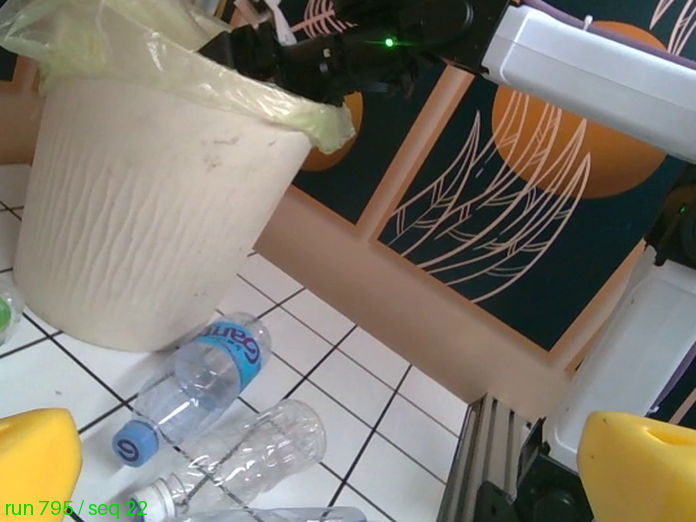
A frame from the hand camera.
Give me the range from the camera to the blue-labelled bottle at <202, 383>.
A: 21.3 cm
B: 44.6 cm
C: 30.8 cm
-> B
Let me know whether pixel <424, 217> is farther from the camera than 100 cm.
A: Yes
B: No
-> B
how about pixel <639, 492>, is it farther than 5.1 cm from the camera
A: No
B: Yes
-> B
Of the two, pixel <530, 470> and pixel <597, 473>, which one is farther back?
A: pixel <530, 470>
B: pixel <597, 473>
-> A
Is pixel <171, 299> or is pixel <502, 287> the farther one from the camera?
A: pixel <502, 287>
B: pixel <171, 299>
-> A
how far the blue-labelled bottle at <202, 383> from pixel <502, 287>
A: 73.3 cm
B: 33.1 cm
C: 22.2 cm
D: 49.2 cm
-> D
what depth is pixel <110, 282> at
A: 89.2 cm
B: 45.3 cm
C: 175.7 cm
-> B
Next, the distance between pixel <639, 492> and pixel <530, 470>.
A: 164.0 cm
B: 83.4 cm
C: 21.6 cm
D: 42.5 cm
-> D
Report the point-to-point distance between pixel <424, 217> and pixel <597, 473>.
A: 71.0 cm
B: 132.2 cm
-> A
